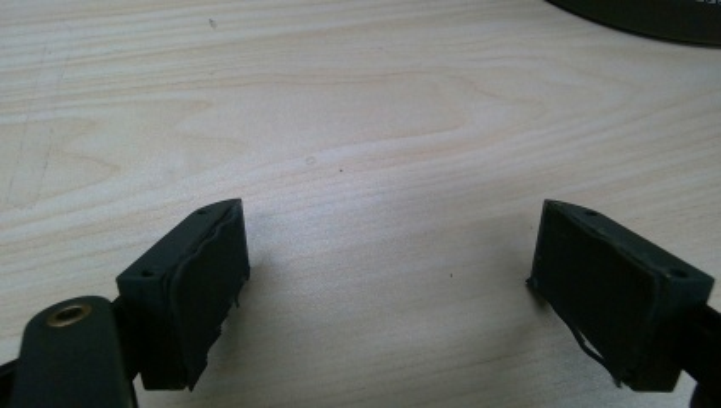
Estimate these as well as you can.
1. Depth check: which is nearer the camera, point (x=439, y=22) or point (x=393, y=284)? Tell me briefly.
Point (x=393, y=284) is nearer the lens.
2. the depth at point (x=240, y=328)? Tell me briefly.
Close to 100 mm.
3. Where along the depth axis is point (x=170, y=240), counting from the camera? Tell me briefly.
Approximately 71 mm.
